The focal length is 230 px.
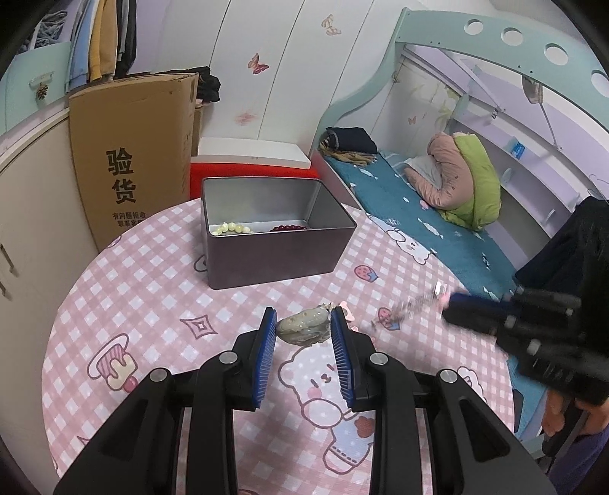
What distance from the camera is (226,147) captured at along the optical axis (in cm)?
119.8

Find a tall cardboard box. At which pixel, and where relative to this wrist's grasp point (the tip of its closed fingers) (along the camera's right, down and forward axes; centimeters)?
[129,152], offset (-58.8, -37.7, 43.7)

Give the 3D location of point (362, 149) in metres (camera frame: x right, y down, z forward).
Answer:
(0.364, -0.672, 1.368)

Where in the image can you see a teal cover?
[438,236]

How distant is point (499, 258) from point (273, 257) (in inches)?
67.17

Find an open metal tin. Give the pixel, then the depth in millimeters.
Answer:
(267, 248), 201 millimeters

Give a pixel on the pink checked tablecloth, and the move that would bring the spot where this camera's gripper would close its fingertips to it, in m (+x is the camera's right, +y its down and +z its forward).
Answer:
(152, 289), offset (-0.148, -0.001, 0.062)

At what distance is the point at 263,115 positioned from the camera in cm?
129.2

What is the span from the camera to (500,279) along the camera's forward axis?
1.023 meters

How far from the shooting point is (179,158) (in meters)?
0.675

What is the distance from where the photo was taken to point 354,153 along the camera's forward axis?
1363 millimetres

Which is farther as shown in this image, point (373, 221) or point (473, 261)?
point (473, 261)

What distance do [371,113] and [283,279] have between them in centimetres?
167.3

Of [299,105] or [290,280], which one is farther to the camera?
[299,105]

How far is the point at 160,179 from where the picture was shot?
2.279 ft

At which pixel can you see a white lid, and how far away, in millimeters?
(251, 160), 1189 millimeters

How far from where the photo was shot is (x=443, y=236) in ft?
3.672

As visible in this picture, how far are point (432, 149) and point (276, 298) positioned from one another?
168.3 centimetres

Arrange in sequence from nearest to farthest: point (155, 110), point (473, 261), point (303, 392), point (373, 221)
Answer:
point (303, 392) < point (373, 221) < point (155, 110) < point (473, 261)

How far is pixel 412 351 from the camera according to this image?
226 mm

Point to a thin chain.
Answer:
(411, 305)

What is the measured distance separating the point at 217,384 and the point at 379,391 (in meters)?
0.053

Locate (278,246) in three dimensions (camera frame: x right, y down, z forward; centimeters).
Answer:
(-2.4, -0.7, 20.6)
